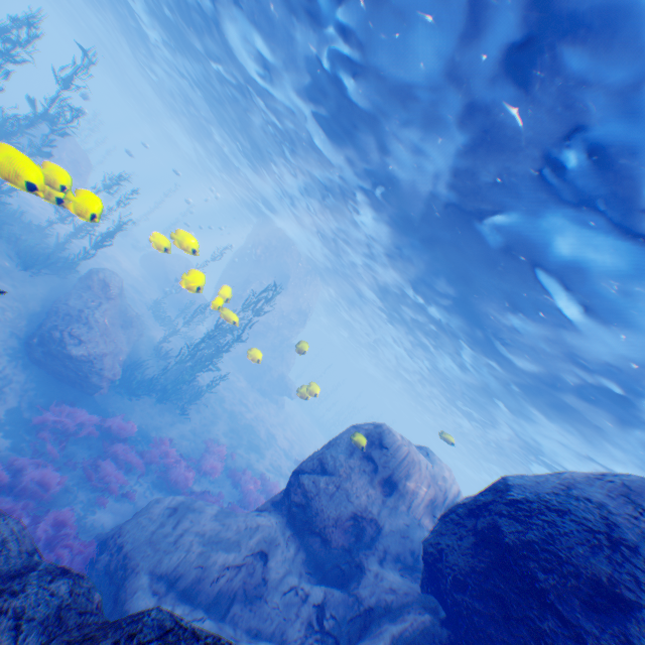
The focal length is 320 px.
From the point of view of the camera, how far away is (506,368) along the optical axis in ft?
52.1

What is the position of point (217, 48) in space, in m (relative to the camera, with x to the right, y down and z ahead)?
(-4.89, -12.69, 14.96)

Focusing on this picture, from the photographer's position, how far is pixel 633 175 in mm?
5945

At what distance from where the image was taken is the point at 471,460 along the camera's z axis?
46.7 m

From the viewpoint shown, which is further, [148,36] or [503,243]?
[148,36]

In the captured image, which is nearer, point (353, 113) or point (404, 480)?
point (404, 480)

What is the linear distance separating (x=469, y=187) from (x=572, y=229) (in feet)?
9.41

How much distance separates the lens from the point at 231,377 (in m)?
27.6

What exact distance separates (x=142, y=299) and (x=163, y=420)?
37.6ft

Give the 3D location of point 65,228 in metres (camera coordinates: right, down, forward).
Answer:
(-17.40, -6.37, 21.80)

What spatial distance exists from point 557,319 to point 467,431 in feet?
91.1

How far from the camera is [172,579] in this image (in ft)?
22.4

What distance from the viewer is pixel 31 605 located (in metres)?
2.95

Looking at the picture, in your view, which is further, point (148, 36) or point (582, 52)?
point (148, 36)

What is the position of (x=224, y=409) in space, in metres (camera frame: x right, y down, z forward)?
(-6.41, 5.69, 21.03)

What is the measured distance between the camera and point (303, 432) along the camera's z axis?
3456 centimetres

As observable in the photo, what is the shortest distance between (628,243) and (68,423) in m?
17.0

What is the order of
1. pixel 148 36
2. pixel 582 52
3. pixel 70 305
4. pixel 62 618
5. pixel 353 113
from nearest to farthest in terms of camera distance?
pixel 62 618, pixel 582 52, pixel 353 113, pixel 70 305, pixel 148 36

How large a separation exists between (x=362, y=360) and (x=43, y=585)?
59.2m

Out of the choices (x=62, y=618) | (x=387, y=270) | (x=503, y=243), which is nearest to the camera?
(x=62, y=618)

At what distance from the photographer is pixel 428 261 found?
1413 cm

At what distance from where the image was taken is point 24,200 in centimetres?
1964

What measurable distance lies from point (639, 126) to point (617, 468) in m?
15.7
